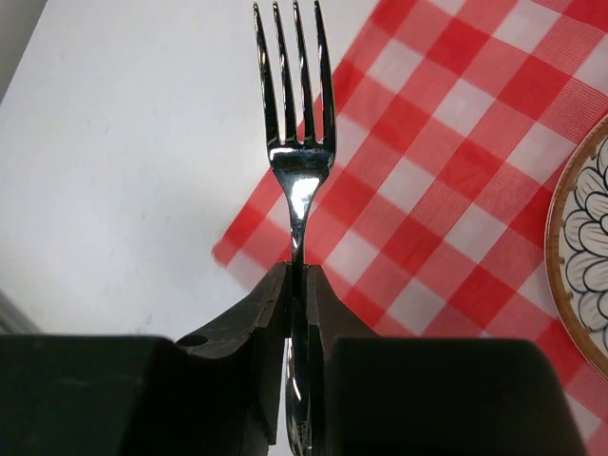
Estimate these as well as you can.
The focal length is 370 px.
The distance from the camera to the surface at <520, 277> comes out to 24.1 cm.
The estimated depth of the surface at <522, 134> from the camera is 24.2 cm.
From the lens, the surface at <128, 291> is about 33.5 cm away.
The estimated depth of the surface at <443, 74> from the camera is 25.6 cm.
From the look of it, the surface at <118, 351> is 3.3 cm from the camera.
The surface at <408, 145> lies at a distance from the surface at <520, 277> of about 11.5 cm.
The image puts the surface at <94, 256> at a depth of 34.7 cm.
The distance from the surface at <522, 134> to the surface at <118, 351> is 26.9 cm.
